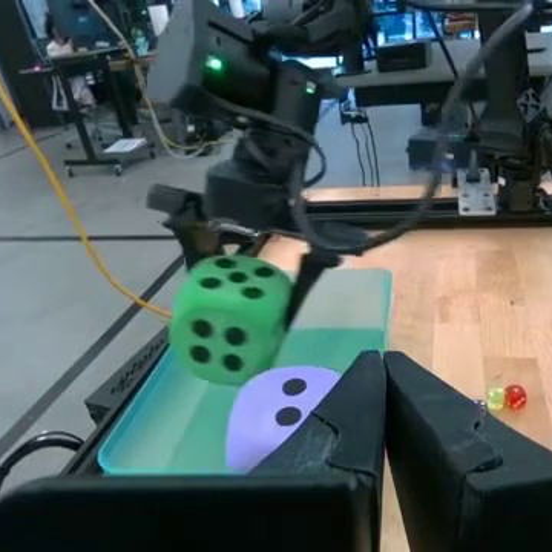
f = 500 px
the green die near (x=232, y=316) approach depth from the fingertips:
24 centimetres.
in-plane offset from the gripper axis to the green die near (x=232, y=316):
Left by 9 centimetres, then down by 9 centimetres.
